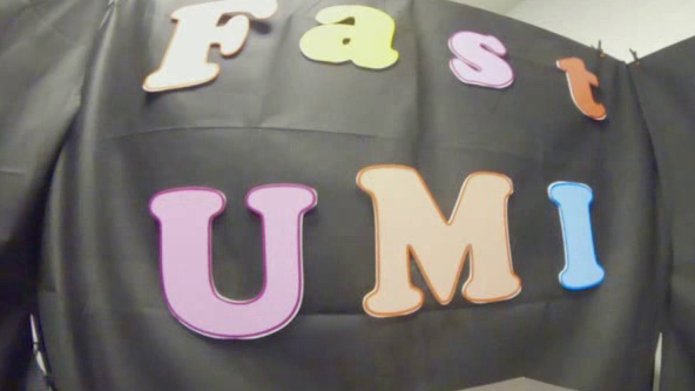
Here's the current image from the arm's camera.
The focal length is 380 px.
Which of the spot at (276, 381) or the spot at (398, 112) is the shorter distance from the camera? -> the spot at (276, 381)
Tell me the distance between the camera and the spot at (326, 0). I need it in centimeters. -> about 90.4 cm
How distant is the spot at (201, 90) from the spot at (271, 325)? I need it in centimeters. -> about 54.3 cm
